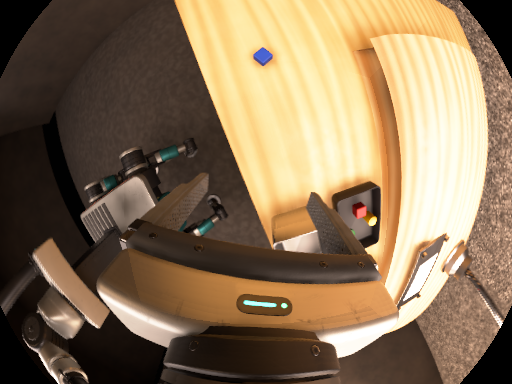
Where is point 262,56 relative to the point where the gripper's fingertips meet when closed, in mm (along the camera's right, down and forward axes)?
(6, -210, -5)

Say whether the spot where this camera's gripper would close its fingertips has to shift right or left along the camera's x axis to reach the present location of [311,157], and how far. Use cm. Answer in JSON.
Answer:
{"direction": "right", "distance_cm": 9.3}

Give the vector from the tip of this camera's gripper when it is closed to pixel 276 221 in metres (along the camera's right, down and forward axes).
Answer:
(0.033, 0.054, 0.091)

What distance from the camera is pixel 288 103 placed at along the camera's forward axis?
9.74 inches

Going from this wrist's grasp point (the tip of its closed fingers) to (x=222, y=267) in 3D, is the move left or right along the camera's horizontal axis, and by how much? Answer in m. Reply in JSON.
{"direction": "left", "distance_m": 0.017}

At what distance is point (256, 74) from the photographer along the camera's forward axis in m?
0.23

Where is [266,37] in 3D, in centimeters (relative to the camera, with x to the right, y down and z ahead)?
(1.8, -26.3, 20.1)

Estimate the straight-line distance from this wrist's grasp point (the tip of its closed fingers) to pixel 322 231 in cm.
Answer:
9.2

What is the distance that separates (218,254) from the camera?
6.8 centimetres

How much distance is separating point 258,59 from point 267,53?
0.02m

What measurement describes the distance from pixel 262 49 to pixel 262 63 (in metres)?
0.03

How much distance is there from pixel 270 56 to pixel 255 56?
2.3cm

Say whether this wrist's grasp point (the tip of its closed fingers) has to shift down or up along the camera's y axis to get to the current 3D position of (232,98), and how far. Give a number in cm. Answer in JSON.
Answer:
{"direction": "up", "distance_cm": 15.3}

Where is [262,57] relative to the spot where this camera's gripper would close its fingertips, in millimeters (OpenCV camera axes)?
(6, -208, -4)

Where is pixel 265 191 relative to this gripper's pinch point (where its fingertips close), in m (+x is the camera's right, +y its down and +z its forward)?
(0.014, 0.000, 0.099)

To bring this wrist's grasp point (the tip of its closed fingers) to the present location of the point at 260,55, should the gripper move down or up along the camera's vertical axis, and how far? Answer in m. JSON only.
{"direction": "up", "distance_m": 0.212}

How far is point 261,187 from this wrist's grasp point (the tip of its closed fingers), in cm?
9.6

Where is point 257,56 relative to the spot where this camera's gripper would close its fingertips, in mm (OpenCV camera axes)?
(-1, -210, -5)

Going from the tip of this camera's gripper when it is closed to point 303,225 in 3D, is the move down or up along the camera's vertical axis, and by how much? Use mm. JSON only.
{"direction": "down", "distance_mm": 54}

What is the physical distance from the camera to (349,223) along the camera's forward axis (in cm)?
32.5
